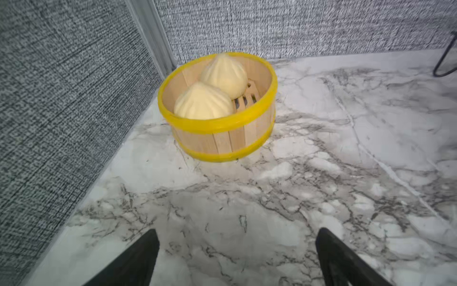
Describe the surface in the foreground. It is a white and grey marble-patterned surface.
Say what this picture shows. A round steamer basket with yellow rims holds two pale buns on a marble-patterned surface, with dark gripper fingertips at the bottom edge.
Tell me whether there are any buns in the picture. Yes, there are.
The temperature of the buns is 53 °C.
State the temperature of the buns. 53 °C
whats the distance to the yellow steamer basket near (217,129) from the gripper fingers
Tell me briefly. The gap is 105 millimetres.
